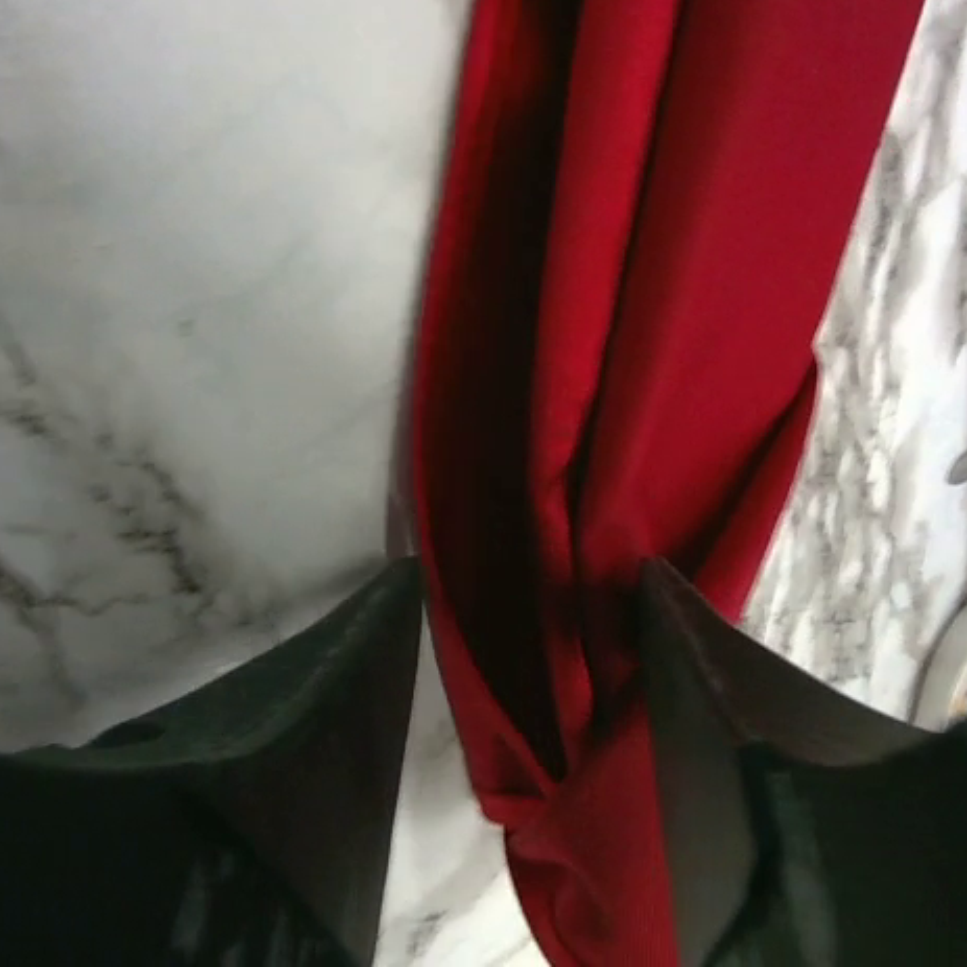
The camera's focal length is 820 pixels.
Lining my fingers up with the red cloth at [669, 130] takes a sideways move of 24 millimeters right.
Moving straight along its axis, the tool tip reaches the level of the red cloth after 47 millimeters.
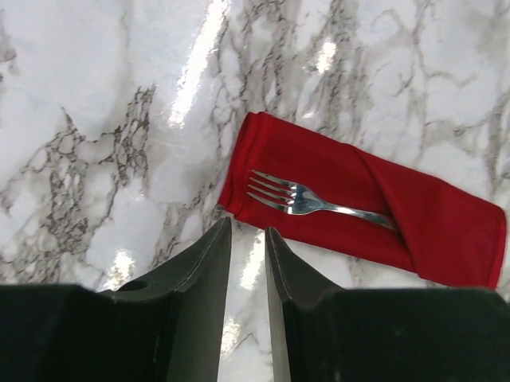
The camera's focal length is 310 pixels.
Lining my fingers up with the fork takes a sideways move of 33 millimeters right.
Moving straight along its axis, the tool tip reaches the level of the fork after 59 millimeters.
